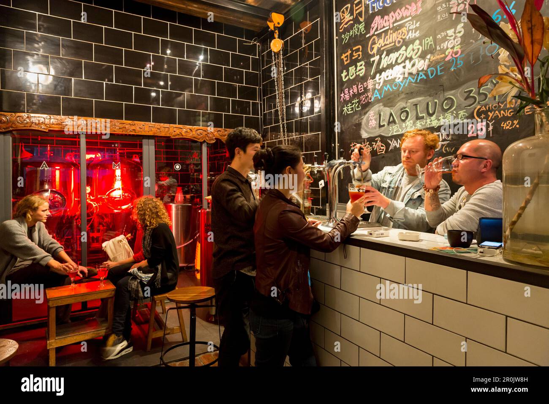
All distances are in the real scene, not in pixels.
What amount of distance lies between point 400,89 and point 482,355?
83.4 inches

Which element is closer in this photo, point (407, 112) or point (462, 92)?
point (462, 92)

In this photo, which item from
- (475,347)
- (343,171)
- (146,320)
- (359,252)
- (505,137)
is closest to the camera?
(475,347)

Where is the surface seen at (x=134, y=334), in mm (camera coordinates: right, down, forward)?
(-1460, 1390, 3623)

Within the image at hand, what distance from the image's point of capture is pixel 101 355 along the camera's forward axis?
309cm

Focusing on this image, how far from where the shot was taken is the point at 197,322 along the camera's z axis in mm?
3764

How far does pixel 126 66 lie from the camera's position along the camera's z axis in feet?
13.1

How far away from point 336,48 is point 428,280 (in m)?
2.77

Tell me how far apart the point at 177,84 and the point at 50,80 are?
132cm

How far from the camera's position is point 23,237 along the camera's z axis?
342cm

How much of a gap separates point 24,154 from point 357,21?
366 centimetres

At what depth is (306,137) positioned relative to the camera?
3758 mm

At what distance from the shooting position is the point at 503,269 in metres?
1.04

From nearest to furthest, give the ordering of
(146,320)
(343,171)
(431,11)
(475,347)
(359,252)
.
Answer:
(475,347), (359,252), (431,11), (343,171), (146,320)

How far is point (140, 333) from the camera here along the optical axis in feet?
12.0

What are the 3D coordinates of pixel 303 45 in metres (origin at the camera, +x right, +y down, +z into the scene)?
(0.31, -1.71, 3.79)

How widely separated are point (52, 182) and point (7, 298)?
4.22 ft

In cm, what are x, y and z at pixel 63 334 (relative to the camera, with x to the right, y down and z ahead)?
(-183, 115, 301)

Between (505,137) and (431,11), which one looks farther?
(431,11)

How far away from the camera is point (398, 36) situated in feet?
8.84

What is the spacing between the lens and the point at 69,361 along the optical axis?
3008 mm

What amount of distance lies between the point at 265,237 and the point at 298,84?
2724mm

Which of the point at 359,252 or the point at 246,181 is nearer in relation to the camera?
the point at 359,252
